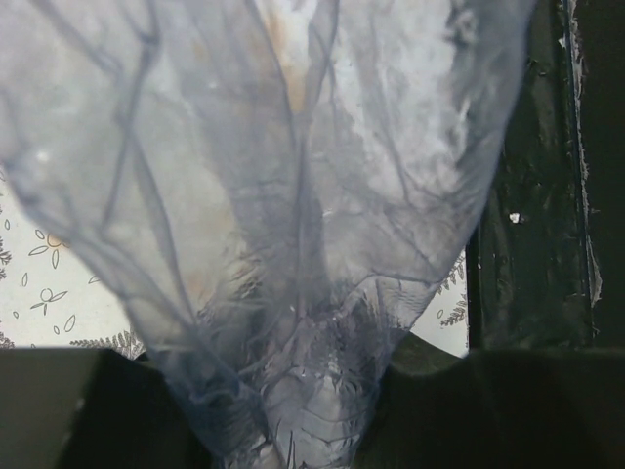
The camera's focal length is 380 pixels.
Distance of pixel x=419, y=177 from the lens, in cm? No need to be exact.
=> 22 centimetres
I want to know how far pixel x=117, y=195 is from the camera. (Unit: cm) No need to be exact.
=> 21 centimetres
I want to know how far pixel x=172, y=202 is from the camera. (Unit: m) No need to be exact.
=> 0.21 metres
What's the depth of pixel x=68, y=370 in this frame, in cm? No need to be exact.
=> 3 centimetres
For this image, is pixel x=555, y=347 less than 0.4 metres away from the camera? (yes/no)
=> yes
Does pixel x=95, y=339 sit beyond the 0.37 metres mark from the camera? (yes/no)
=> no
